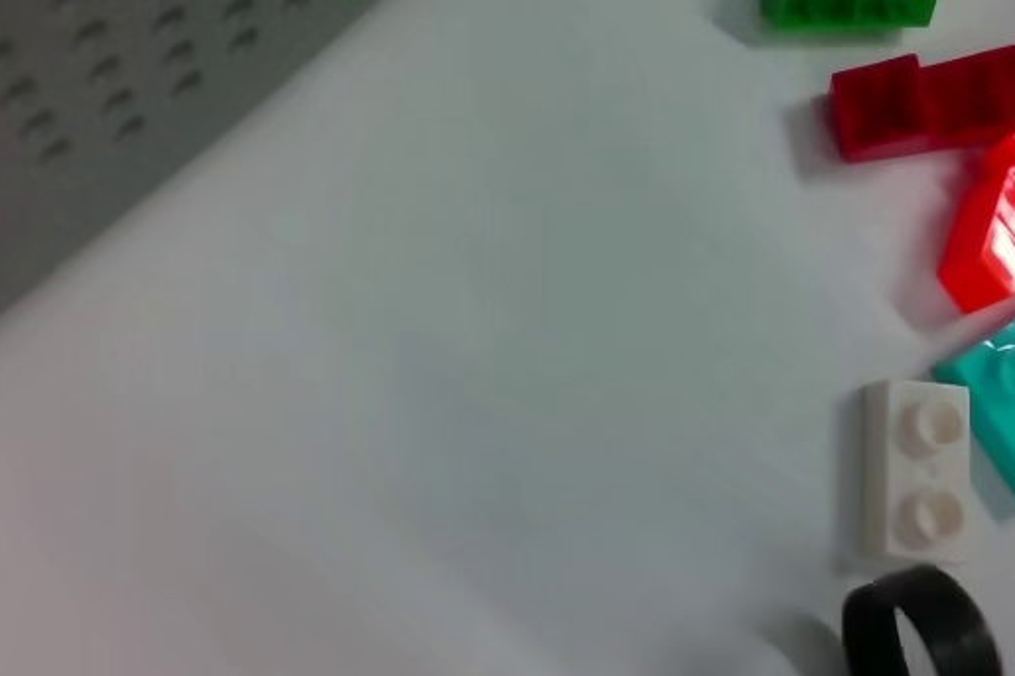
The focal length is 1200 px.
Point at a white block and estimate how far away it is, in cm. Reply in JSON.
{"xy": [913, 468], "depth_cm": 21.3}
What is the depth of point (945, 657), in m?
0.184
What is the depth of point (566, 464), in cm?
21.1
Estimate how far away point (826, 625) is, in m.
0.213
